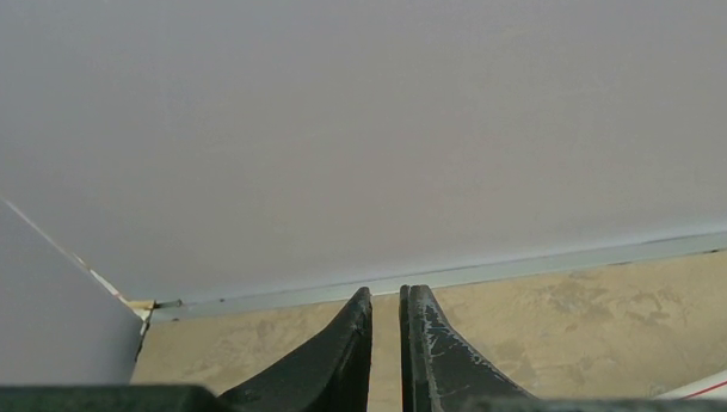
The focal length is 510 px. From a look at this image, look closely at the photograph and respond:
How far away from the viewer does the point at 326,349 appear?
9.7 cm

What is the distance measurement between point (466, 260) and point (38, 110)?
0.430m

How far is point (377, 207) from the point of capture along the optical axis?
1.713ft

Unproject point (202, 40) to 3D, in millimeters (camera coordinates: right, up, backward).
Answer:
(-118, 123, -396)

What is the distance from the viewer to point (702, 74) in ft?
1.270

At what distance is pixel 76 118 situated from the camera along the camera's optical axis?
45.9cm

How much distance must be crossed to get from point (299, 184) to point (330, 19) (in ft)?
0.573

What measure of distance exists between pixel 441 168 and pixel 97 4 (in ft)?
0.970

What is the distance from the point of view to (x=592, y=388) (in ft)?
1.500

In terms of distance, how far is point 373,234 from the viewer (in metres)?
0.555

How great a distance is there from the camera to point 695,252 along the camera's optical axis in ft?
1.692

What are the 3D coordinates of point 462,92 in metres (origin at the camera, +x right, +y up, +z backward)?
(0.082, 0.093, -0.415)

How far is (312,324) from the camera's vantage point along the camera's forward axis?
1.940 ft

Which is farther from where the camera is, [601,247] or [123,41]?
[601,247]

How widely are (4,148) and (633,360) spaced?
23.90 inches

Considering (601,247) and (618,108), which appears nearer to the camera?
(618,108)

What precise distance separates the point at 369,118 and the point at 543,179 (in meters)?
0.181

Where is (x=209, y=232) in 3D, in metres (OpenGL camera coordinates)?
(-0.161, -0.028, -0.565)

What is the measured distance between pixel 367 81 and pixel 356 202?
0.142 metres

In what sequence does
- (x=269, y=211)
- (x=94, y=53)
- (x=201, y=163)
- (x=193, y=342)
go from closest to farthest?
1. (x=94, y=53)
2. (x=201, y=163)
3. (x=269, y=211)
4. (x=193, y=342)

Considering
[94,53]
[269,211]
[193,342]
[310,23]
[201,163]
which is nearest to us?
[310,23]

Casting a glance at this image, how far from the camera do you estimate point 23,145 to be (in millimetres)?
484
